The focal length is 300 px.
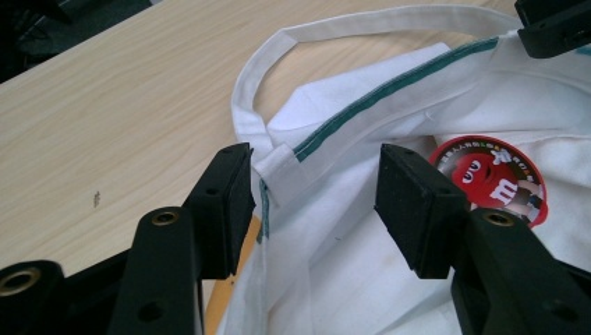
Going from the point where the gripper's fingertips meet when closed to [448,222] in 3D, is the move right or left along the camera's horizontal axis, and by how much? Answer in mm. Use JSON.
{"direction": "right", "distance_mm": 29}

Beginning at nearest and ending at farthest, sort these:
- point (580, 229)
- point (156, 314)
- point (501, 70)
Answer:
1. point (156, 314)
2. point (580, 229)
3. point (501, 70)

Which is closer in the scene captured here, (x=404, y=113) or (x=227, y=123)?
(x=404, y=113)

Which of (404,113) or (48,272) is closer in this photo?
(48,272)

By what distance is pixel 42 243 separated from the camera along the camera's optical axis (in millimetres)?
265

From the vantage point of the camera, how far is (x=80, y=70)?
354 millimetres

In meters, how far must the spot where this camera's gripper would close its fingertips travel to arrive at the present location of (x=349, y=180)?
0.093

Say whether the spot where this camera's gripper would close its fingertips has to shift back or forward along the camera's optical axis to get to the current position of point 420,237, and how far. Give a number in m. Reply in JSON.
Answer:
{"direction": "back", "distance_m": 0.031}

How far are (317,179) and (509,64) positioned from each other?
6.09 inches

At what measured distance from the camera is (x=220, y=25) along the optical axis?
1.189 ft

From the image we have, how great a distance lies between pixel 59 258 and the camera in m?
0.257

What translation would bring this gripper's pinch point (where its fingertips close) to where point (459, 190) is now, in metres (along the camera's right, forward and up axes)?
(0.032, -0.035, 0.001)

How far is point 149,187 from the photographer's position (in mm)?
278

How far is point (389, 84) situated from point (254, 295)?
143 millimetres

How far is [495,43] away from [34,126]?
43.2cm

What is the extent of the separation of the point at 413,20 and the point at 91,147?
35.1 cm

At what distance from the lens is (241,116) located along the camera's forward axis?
23.0cm

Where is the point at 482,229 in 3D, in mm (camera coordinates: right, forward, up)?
(43, 68, -14)

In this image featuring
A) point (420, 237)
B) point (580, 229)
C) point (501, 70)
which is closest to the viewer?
point (420, 237)

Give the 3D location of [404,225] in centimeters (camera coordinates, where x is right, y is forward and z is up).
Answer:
(3.3, 9.0, -1.8)

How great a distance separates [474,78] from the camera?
0.205 meters

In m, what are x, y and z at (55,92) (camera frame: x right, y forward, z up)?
(-0.274, 0.342, 0.085)

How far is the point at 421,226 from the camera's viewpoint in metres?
0.081

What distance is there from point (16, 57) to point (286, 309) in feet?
5.244

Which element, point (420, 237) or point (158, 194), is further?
point (158, 194)

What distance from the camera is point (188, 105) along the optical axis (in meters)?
0.315

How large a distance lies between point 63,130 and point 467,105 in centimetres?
38.5
